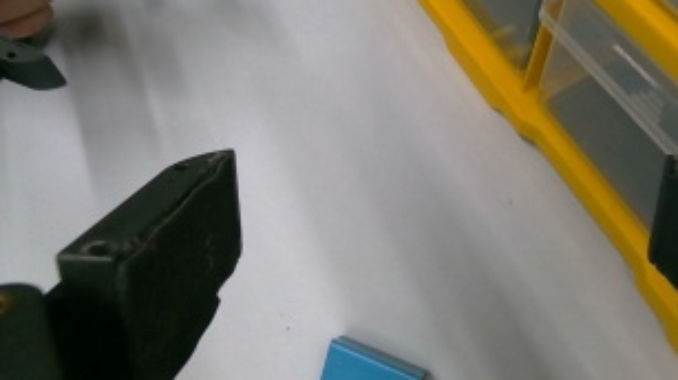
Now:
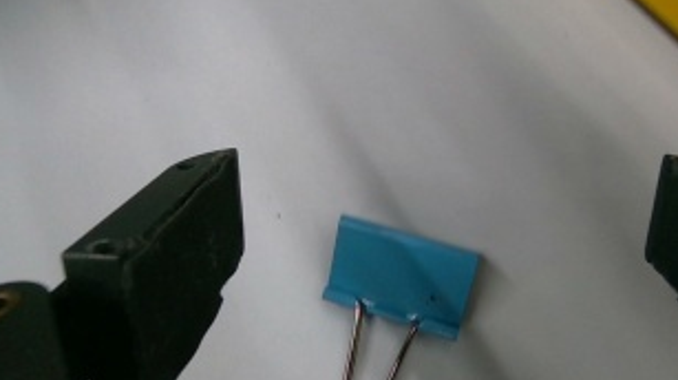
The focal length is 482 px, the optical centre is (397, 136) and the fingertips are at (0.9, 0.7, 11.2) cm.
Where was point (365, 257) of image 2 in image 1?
[346, 371]
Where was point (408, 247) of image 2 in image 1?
[376, 367]
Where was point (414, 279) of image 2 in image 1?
out of view
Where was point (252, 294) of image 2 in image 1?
out of view
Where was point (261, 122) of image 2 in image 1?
[281, 253]
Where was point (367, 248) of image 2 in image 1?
[348, 365]
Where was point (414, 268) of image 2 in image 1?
out of view
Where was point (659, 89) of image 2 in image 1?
[573, 256]
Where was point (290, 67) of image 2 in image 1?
[305, 210]
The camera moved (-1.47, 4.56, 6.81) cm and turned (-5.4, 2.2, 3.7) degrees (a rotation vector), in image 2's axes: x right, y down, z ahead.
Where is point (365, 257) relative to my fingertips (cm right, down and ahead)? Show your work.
In image 1: (346, 371)
Lens distortion: small
Corrected for the turn = (346, 371) rotated by (5.4, -2.2, -3.7) degrees = (343, 321)
Disparity in y = 321 − 257 = 64 px
Pixels from centre = 321 − 136 = 185 px
Depth = (focal length × move down − pixels from centre × move ahead) ÷ disparity = (482 × 4.56 − 185 × 6.81) ÷ 64 = (2197.92 − 1259.85) ÷ 64 = 938.07 ÷ 64 = 14.7 cm
Right of the camera = (x − centre x) × depth ÷ focal length = (365 − 397) × 14.7 ÷ 482 = -1.0 cm
Down from the camera = (y − centre y) × depth ÷ focal length = (257 − 136) × 14.7 ÷ 482 = 3.7 cm
From the fingertips = (right, down, depth) − fingertips = (-1.0, 3.7, 14.7) − (0.9, 0.7, 11.2) = (-1.9, 3.0, 3.5) cm
Would closing now pinch that exact spot? no
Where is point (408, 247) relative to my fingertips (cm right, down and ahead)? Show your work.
In image 1: (376, 367)
Lens distortion: small
Corrected for the turn = (376, 367) rotated by (5.4, -2.2, -3.7) degrees = (372, 315)
Disparity in y = 315 − 247 = 68 px
Pixels from centre = 315 − 136 = 179 px
Depth = (focal length × move down − pixels from centre × move ahead) ÷ disparity = (482 × 4.56 − 179 × 6.81) ÷ 68 = (2197.92 − 1218.99) ÷ 68 = 978.93 ÷ 68 = 14.4 cm
Right of the camera = (x − centre x) × depth ÷ focal length = (408 − 397) × 14.4 ÷ 482 = 0.3 cm
Down from the camera = (y − centre y) × depth ÷ focal length = (247 − 136) × 14.4 ÷ 482 = 3.3 cm
From the fingertips = (right, down, depth) − fingertips = (0.3, 3.3, 14.4) − (0.9, 0.7, 11.2) = (-0.6, 2.6, 3.2) cm
Would closing now pinch that exact spot? no
